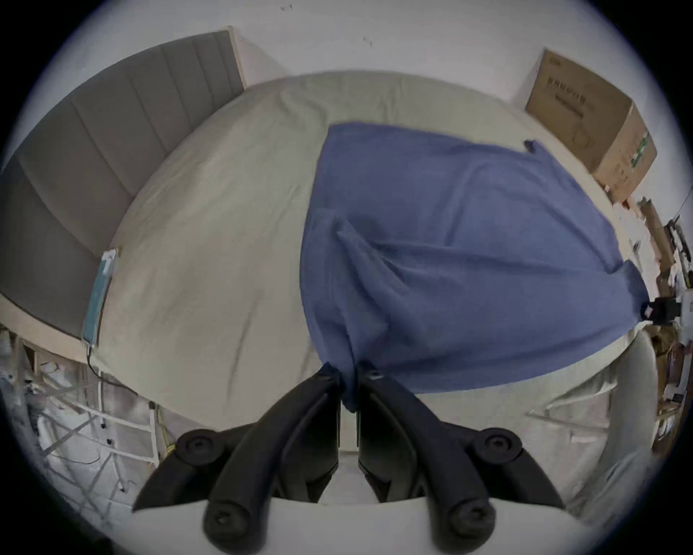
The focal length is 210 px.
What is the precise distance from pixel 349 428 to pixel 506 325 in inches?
5.89

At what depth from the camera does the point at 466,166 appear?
0.225m

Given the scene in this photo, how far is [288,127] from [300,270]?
0.995 ft

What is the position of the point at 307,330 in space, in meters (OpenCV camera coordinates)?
(-0.030, 0.039, 0.151)

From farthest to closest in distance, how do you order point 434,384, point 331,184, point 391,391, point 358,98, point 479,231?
point 358,98 > point 331,184 > point 479,231 > point 434,384 > point 391,391

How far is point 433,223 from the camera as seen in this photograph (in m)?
0.188

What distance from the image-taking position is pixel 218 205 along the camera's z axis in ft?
0.715

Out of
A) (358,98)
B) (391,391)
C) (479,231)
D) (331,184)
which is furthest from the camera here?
(358,98)

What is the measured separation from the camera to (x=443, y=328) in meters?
0.141

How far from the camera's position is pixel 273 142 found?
0.276 meters

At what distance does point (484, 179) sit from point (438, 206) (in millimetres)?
108

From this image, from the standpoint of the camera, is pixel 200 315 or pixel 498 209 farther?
pixel 498 209

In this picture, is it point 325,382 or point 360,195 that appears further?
point 360,195

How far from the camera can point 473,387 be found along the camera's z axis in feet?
0.400

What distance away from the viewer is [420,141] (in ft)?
0.826

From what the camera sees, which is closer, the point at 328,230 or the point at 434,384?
the point at 434,384

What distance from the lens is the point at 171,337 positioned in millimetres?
148

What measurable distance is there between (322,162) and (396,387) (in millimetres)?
259

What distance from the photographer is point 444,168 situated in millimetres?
222

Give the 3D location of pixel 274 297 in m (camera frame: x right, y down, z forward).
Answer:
(-0.060, 0.016, 0.163)

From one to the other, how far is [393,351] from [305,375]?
0.219 feet

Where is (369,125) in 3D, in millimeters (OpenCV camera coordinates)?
(37, -252, 278)

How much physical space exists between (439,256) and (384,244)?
1.98 inches
